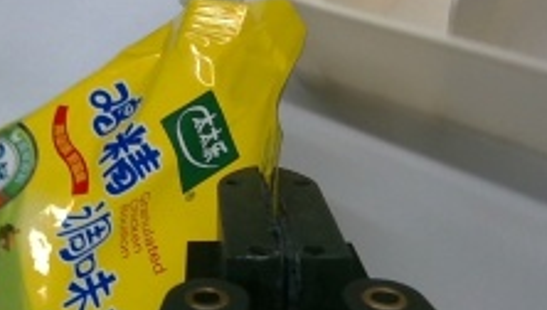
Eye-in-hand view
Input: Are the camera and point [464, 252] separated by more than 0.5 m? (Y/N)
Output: N
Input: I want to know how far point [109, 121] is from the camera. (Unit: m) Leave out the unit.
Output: 0.173
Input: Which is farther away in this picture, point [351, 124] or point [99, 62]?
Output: point [99, 62]
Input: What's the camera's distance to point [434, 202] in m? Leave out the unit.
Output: 0.206
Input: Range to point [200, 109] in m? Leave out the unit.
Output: 0.151
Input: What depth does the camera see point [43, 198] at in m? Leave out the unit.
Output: 0.166
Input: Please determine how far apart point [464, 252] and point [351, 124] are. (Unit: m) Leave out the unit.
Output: 0.071
